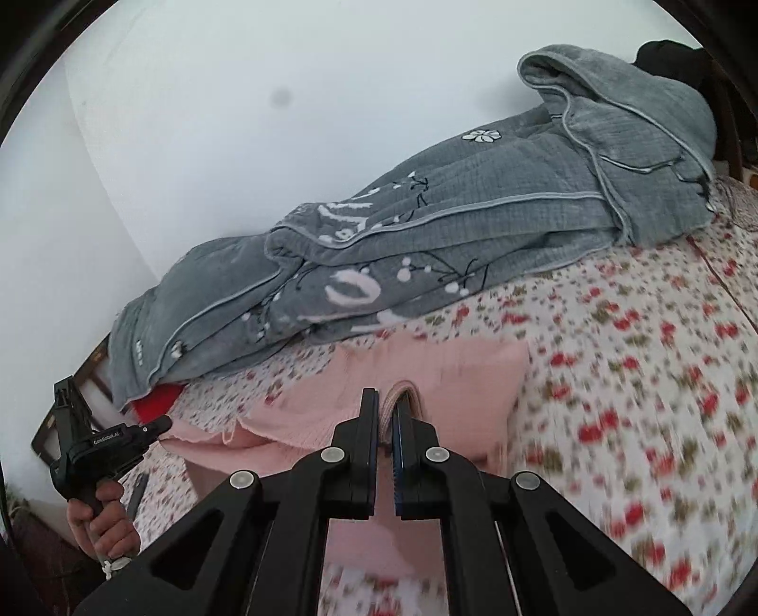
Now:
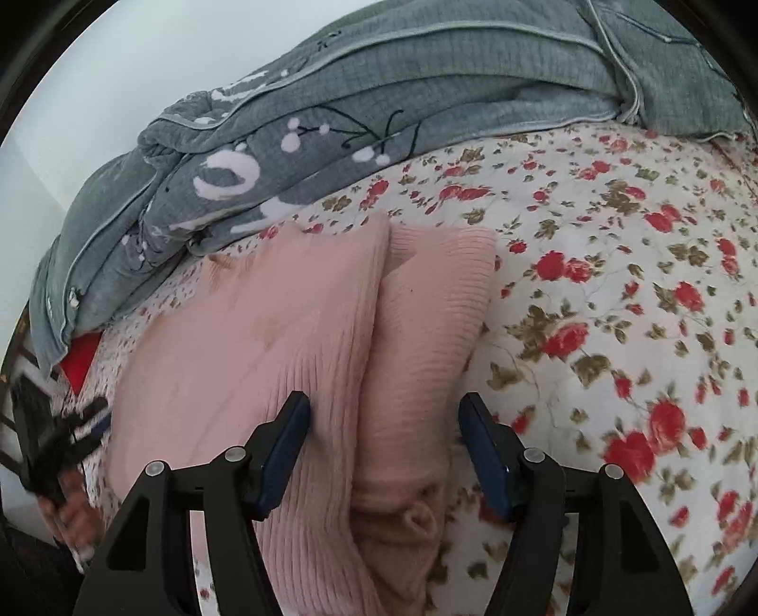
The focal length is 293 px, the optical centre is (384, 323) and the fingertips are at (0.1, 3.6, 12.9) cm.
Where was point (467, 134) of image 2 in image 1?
[516, 273]
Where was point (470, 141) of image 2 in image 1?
[518, 279]
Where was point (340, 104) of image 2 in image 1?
[438, 253]
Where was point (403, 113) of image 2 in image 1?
[477, 260]
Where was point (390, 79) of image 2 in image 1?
[471, 239]
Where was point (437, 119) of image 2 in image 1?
[498, 264]
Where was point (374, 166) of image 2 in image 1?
[459, 296]
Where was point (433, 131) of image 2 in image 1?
[496, 273]
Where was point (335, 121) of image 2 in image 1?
[435, 264]
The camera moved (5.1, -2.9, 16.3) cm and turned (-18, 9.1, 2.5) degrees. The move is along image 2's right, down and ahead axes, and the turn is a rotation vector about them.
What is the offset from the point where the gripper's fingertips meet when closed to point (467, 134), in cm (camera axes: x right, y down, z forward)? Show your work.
In image 1: (516, 273)
Lens distortion: too large to triangulate
Estimated depth ~ 23.1 cm
Right of the camera ~ 7.9 cm
Down from the camera ~ -18.1 cm
Offset = (right, down, depth) - fingertips = (7.9, -18.1, 23.1) - (0.1, 3.6, 12.9) = (7.8, -21.7, 10.2) cm
Between the fingers? no
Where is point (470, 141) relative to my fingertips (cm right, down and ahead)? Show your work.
In image 1: (518, 279)
Lens distortion: too large to triangulate
Estimated depth ~ 23.1 cm
Right of the camera ~ 8.2 cm
Down from the camera ~ -17.3 cm
Offset = (right, down, depth) - fingertips = (8.2, -17.3, 23.1) - (0.1, 3.6, 12.9) = (8.1, -20.9, 10.2) cm
Between the fingers? no
